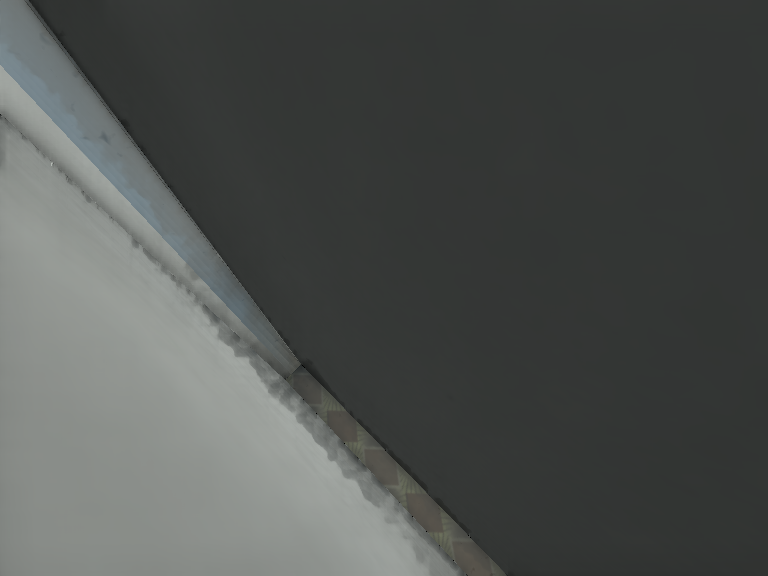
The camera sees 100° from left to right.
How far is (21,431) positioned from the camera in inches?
2.36

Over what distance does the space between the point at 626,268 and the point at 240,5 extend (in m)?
0.166

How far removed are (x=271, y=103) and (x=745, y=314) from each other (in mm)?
190

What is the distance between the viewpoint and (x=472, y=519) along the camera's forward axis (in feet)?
2.791

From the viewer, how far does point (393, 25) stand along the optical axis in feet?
0.286

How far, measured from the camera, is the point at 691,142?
0.200ft

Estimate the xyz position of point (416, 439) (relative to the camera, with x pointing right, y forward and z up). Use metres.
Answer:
(0.059, 0.589, -0.277)

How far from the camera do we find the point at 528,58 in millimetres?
70

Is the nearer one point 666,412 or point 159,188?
point 666,412

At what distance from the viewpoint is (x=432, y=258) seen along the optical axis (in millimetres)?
150

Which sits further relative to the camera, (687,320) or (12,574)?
(687,320)

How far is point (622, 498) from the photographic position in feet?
0.579

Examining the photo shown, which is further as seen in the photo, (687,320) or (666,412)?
(666,412)

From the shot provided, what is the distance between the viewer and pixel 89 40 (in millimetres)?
329

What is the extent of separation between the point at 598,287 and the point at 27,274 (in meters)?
0.193

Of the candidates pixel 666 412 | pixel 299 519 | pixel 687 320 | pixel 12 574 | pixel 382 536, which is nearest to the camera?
pixel 12 574

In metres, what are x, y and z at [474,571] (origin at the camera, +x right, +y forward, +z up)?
(0.401, 1.428, -1.257)

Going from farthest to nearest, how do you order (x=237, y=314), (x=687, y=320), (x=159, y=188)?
(x=237, y=314), (x=159, y=188), (x=687, y=320)

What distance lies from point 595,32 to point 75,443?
134 millimetres

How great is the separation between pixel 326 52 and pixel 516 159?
0.076 m

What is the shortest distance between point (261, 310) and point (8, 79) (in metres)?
0.857

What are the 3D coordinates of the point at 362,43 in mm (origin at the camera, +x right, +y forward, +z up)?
(-7, 98, 75)

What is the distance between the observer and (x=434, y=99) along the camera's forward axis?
94 millimetres
